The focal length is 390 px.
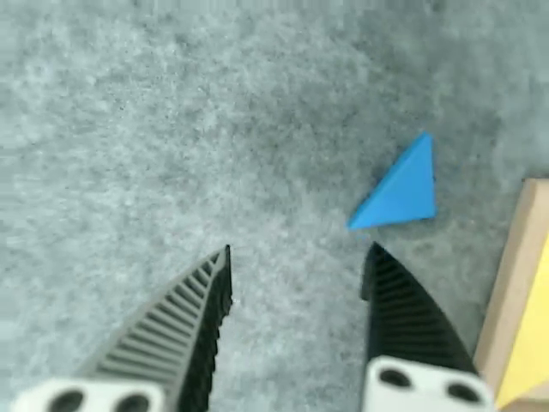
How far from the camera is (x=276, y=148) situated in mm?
156

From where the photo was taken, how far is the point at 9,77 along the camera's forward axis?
14.6 centimetres

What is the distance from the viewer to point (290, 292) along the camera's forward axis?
17.3cm

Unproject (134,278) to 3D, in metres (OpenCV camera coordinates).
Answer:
(-0.061, 0.031, 0.169)

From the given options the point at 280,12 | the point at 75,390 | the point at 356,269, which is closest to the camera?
the point at 75,390

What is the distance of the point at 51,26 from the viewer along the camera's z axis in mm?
141

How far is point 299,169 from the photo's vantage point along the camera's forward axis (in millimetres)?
158

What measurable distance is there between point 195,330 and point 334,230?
0.298ft

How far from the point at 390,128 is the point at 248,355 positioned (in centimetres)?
11.9

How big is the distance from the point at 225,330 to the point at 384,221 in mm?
86

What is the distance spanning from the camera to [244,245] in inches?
6.55

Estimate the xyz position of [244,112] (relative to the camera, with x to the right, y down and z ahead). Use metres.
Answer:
(-0.011, -0.037, 0.152)

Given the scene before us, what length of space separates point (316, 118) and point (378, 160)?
1.21 inches

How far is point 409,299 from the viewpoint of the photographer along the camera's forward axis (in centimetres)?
9.8

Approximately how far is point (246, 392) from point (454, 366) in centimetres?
13.1

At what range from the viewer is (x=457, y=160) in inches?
6.26

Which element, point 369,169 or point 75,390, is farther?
point 369,169

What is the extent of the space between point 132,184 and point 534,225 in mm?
164

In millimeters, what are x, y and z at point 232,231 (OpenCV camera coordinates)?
(-17, 10, 165)

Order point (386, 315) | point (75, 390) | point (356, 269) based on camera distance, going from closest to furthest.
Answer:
point (75, 390) → point (386, 315) → point (356, 269)

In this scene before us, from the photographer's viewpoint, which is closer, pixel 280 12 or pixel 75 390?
pixel 75 390

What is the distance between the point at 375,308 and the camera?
3.76 inches

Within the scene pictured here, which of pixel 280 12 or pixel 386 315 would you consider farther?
pixel 280 12
